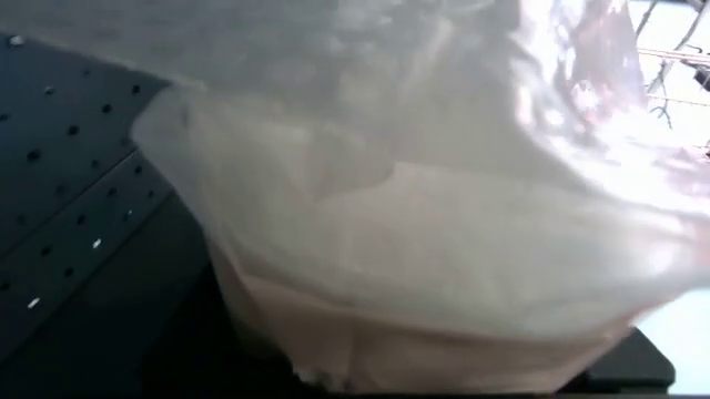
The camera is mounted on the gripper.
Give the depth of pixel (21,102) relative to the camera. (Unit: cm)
About 19.7 cm.

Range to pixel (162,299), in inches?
About 9.9 in.

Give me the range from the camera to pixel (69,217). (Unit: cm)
About 23.0 cm.

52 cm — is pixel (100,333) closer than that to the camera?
Yes.

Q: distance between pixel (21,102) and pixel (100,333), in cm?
About 14.3 cm.

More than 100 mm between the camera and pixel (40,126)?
Yes.

